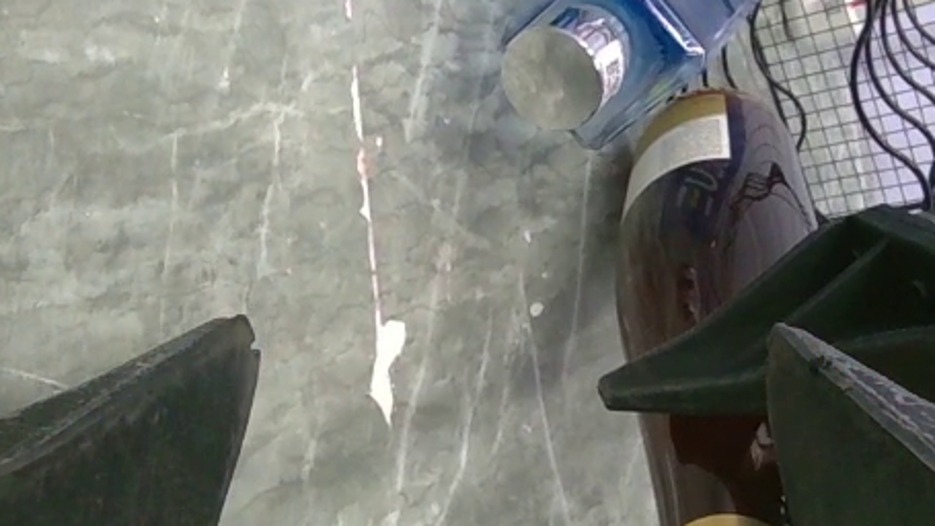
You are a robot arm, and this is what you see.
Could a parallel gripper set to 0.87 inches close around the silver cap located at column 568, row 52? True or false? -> False.
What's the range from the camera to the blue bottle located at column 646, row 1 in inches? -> Approx. 11.4 inches.
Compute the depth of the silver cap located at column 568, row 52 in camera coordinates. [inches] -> Approx. 10.6 inches.
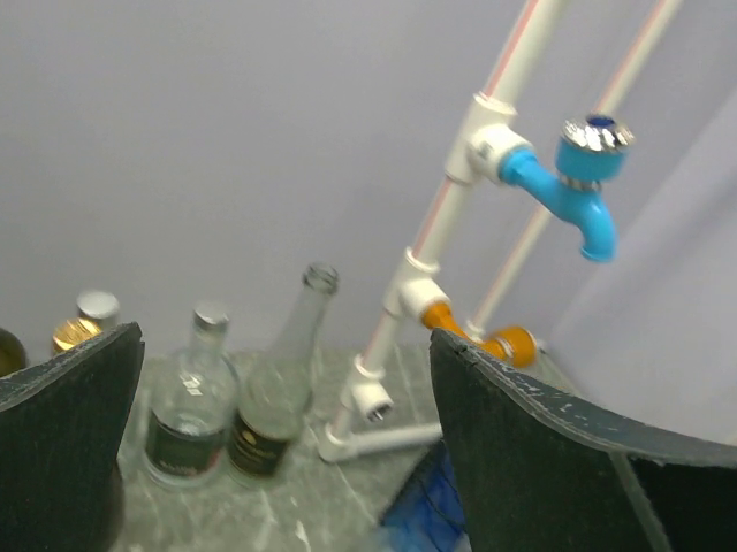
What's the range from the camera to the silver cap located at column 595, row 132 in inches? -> Approx. 11.3 inches.
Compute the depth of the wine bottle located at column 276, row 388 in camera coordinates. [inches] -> Approx. 19.9 inches.
